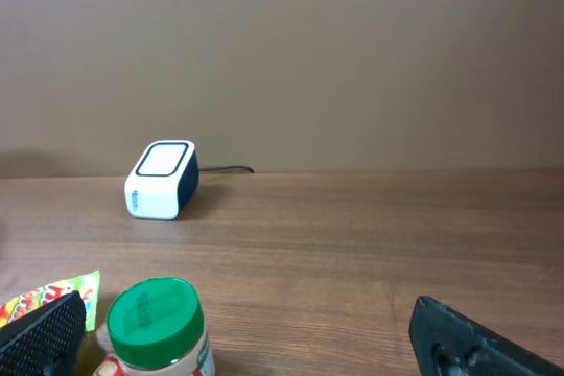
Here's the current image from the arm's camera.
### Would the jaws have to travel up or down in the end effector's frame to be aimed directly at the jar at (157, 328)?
You'd move down.

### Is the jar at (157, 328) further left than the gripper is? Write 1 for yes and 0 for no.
1

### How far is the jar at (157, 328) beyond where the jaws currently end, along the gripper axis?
89 mm ahead.

